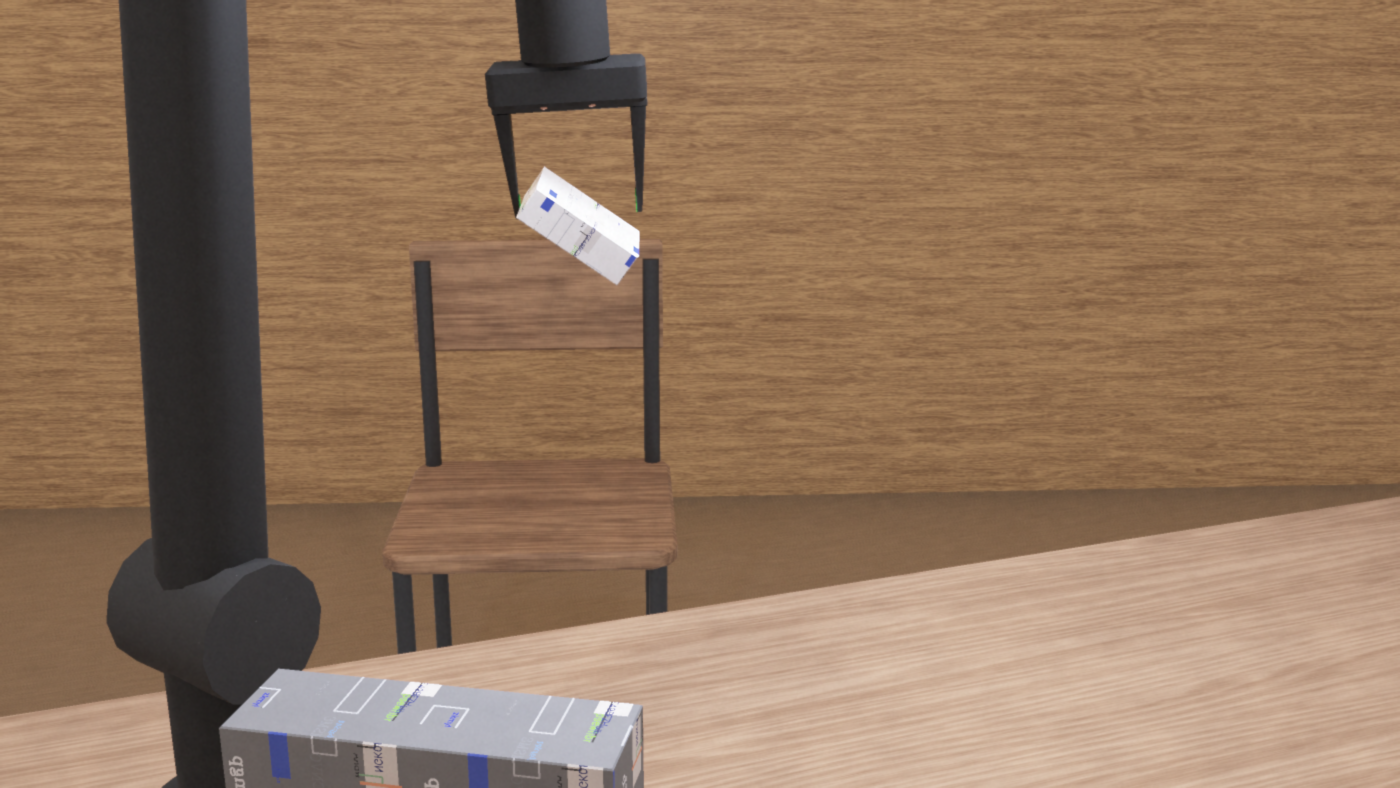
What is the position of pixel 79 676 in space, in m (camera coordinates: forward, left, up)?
(2.605, 1.177, -0.536)

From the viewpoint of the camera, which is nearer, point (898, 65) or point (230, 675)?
point (230, 675)

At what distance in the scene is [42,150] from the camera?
124.65 inches

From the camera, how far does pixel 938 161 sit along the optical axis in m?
3.288

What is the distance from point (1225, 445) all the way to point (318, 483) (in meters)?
2.317

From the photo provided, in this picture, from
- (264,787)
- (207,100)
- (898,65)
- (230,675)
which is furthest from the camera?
(898,65)

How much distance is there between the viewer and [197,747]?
0.790 meters

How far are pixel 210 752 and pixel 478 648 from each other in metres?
0.320

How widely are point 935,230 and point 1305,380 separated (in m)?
1.052

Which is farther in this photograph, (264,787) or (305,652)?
(305,652)

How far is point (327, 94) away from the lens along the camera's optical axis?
316.5cm

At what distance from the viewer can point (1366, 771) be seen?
0.926 m

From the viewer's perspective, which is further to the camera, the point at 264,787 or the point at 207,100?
the point at 207,100

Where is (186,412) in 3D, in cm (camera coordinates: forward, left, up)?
(73.7, 27.6, -1.0)

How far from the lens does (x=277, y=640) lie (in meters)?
0.783

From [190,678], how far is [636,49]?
259.8 centimetres

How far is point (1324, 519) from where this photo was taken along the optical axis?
135.3 centimetres

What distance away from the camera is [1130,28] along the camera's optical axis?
10.568 ft

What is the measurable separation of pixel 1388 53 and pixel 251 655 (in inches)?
129.13

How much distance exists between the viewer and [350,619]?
2.836m

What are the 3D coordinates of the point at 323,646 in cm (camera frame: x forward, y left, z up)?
(272.2, 74.6, -50.1)

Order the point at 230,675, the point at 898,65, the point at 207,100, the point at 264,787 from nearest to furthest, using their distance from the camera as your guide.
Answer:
the point at 264,787
the point at 207,100
the point at 230,675
the point at 898,65

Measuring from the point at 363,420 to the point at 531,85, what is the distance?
256.3 cm
